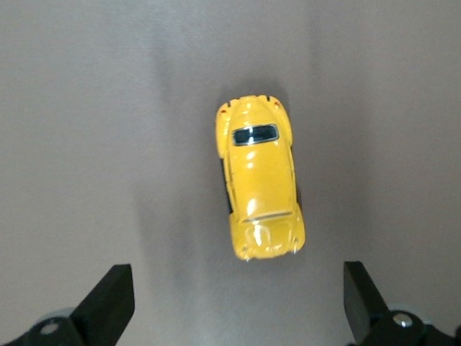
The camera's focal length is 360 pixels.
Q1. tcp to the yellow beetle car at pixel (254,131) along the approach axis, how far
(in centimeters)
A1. 4.7 cm

